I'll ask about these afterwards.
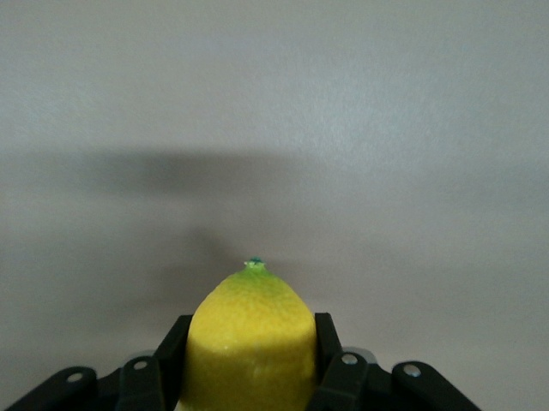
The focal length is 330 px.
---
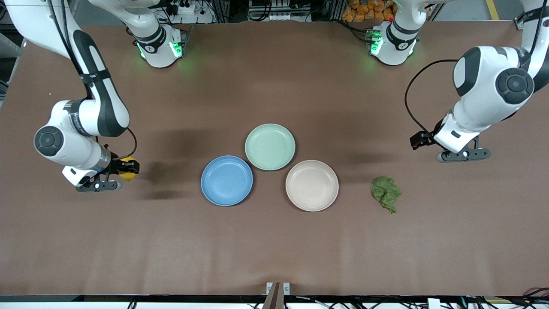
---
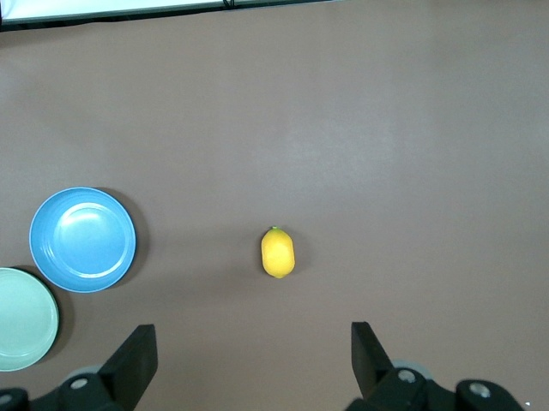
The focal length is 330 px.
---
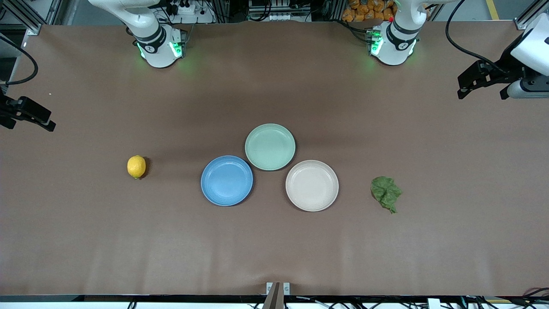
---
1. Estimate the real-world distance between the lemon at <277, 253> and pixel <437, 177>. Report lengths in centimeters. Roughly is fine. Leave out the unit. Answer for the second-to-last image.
33
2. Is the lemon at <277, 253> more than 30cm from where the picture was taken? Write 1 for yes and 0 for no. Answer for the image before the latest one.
1
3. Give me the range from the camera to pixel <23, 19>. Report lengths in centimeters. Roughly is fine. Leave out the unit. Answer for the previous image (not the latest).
60
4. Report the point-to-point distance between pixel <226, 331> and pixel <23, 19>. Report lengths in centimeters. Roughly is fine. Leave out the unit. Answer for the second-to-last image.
68
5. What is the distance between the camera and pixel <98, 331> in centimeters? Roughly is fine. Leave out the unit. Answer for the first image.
25
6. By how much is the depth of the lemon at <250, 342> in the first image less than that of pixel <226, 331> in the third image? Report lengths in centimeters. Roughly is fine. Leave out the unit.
52
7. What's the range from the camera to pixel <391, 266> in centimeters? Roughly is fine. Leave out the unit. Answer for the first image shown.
24
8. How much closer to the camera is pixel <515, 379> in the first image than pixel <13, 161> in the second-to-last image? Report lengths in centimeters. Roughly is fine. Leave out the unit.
37
